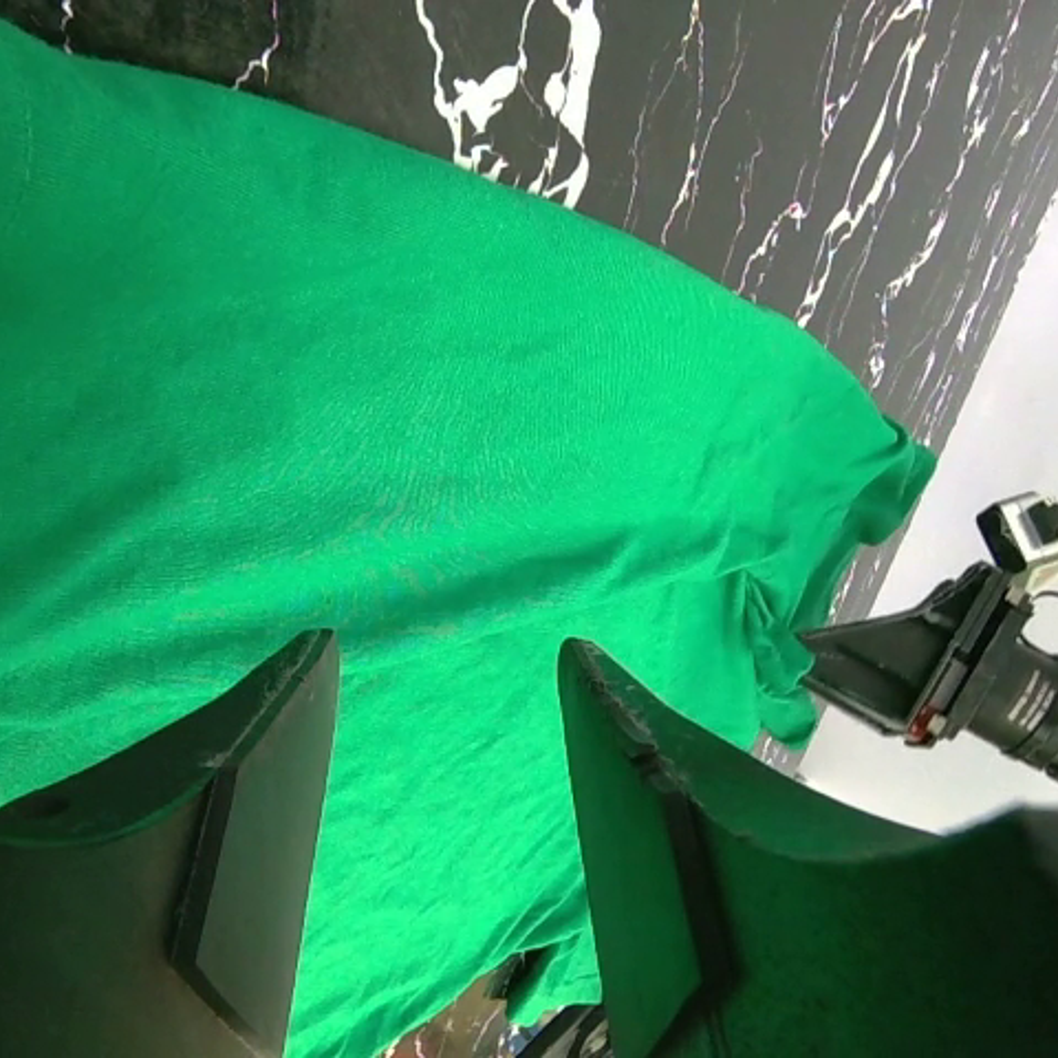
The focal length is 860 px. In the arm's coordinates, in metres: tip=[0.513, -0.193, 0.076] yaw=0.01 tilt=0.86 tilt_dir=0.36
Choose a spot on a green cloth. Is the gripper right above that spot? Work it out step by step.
Green cloth: pixel (153, 375)
Spot straight below the gripper: (255, 526)
Error right in the picture ≈ -0.015 m
Error up in the picture ≈ 0.037 m
Picture right, in the arm's axes = (cos(yaw), sin(yaw)) = (cos(0.01), sin(0.01)) = (1.000, 0.010)
Picture up, in the arm's axes = (-sin(yaw), cos(yaw)) = (-0.010, 1.000)
Move = error right × picture right + error up × picture up = -0.015 × (1.000, 0.010) + 0.037 × (-0.010, 1.000) = (-0.015, 0.037) m
Goal = tip + move = (0.513, -0.193) + (-0.015, 0.037) = (0.498, -0.156) m
Distance to move = √((-0.015)² + 0.037²) = 0.040 m
Lined up (within 0.02 m)? 0.040 ≥ 0.02, so no
